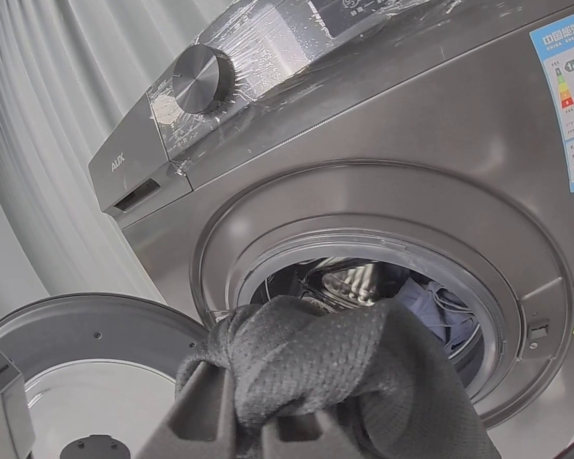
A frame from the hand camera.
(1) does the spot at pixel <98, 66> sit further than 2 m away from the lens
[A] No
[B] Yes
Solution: A
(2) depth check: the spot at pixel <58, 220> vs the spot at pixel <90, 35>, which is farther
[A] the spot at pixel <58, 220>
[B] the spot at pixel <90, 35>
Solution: A
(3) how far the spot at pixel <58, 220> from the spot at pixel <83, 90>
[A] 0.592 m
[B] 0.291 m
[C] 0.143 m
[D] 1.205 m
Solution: D
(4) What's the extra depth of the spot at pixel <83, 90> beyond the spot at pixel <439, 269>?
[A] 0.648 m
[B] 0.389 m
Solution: A
